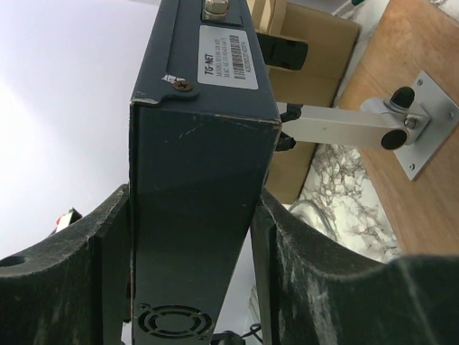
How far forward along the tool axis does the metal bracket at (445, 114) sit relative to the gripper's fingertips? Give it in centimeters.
Roughly 19.2 centimeters.
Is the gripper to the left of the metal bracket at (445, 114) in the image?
Yes.
